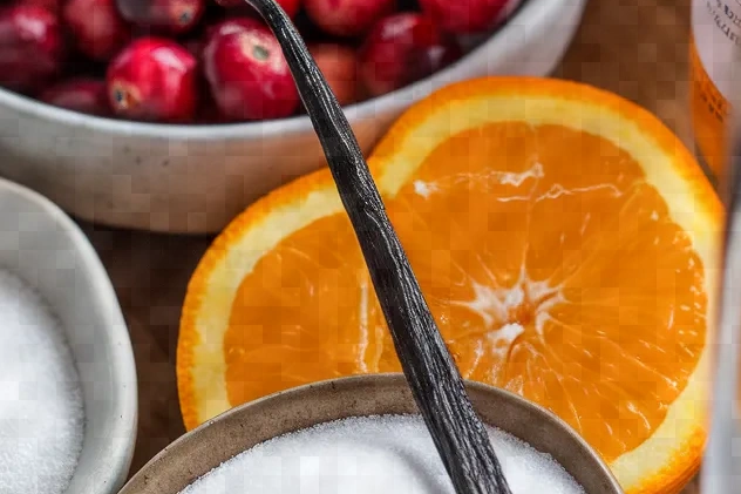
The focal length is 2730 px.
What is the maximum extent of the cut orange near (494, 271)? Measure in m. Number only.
0.078

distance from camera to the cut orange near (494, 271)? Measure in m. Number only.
0.412

